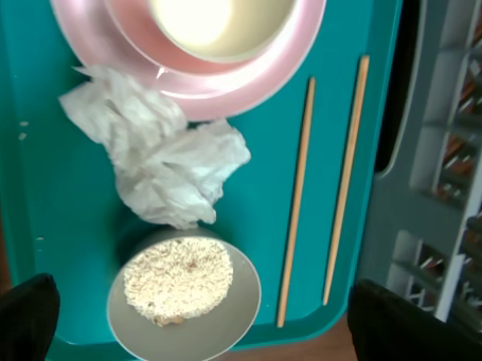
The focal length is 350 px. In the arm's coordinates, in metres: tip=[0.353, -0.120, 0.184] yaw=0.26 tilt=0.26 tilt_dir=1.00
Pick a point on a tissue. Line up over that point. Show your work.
Tissue: pixel (175, 161)
Going straight down, the gripper lands at: (162, 163)
Error right in the picture ≈ 0.008 m
Error up in the picture ≈ 0.002 m
Picture right, in the arm's axes = (cos(yaw), sin(yaw)) = (cos(0.26), sin(0.26)) = (0.966, 0.257)
Picture up, in the arm's axes = (-sin(yaw), cos(yaw)) = (-0.257, 0.966)
Move = error right × picture right + error up × picture up = 0.008 × (0.966, 0.257) + 0.002 × (-0.257, 0.966) = (0.007, 0.004) m
New position = tip + move = (0.353, -0.120) + (0.007, 0.004) = (0.360, -0.116) m
Distance to move = √(0.007² + 0.004²) = 0.008 m
Lined up already (within 0.02 m)? 0.008 < 0.02, so yes
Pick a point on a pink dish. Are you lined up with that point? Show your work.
Pink dish: pixel (212, 96)
Going straight down, the gripper lands at: (162, 163)
Error right in the picture ≈ 0.040 m
Error up in the picture ≈ 0.041 m
Picture right, in the arm's axes = (cos(yaw), sin(yaw)) = (cos(0.26), sin(0.26)) = (0.966, 0.257)
Picture up, in the arm's axes = (-sin(yaw), cos(yaw)) = (-0.257, 0.966)
Move = error right × picture right + error up × picture up = 0.040 × (0.966, 0.257) + 0.041 × (-0.257, 0.966) = (0.028, 0.050) m
New position = tip + move = (0.353, -0.120) + (0.028, 0.050) = (0.381, -0.070) m
Distance to move = √(0.028² + 0.050²) = 0.057 m
Lined up (within 0.02 m)? 0.057 ≥ 0.02, so no
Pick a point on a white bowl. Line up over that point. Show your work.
White bowl: pixel (221, 17)
Going straight down, the gripper lands at: (162, 163)
Error right in the picture ≈ 0.048 m
Error up in the picture ≈ 0.097 m
Picture right, in the arm's axes = (cos(yaw), sin(yaw)) = (cos(0.26), sin(0.26)) = (0.966, 0.257)
Picture up, in the arm's axes = (-sin(yaw), cos(yaw)) = (-0.257, 0.966)
Move = error right × picture right + error up × picture up = 0.048 × (0.966, 0.257) + 0.097 × (-0.257, 0.966) = (0.021, 0.106) m
New position = tip + move = (0.353, -0.120) + (0.021, 0.106) = (0.374, -0.014) m
Distance to move = √(0.021² + 0.106²) = 0.108 m
Lined up already (within 0.02 m)? 0.108 ≥ 0.02, so no
